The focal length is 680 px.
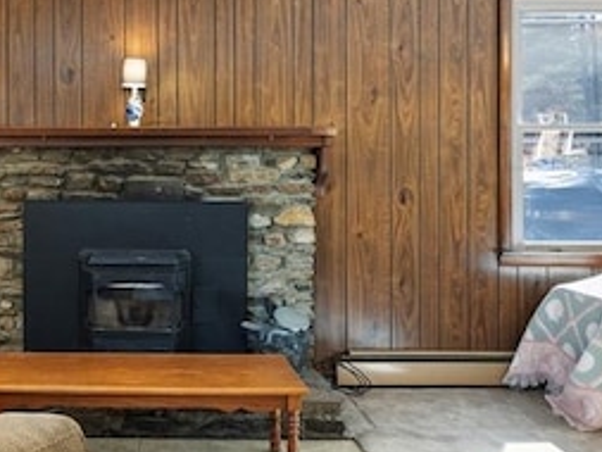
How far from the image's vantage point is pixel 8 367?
2.46 metres

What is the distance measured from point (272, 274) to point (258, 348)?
1.24ft

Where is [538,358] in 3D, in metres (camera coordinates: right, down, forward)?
(1.11, 0.64, 3.84)

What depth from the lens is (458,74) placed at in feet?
12.8

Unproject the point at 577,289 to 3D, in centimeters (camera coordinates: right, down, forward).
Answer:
(127, 29, 380)

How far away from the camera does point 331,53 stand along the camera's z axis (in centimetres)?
375

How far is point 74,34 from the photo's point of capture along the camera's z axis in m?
3.41

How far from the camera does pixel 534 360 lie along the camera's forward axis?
12.6 ft

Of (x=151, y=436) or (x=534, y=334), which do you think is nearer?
(x=151, y=436)

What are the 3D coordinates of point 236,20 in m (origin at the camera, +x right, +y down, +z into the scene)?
(-0.35, -1.10, 3.61)

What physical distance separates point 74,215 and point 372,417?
171cm

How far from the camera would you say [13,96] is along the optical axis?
11.1ft

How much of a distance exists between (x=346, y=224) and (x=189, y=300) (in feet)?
3.16

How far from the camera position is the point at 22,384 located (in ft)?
7.47

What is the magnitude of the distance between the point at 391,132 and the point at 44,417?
2852 millimetres

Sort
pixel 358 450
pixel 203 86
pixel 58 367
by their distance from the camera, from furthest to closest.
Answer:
pixel 203 86 > pixel 358 450 > pixel 58 367

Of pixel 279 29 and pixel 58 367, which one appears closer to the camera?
pixel 58 367

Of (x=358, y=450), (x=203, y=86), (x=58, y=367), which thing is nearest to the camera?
(x=58, y=367)

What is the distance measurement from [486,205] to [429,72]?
772 mm

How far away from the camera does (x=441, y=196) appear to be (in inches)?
155

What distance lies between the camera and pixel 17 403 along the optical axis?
231cm

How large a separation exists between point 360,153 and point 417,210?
0.43 meters

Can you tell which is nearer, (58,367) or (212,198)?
(58,367)
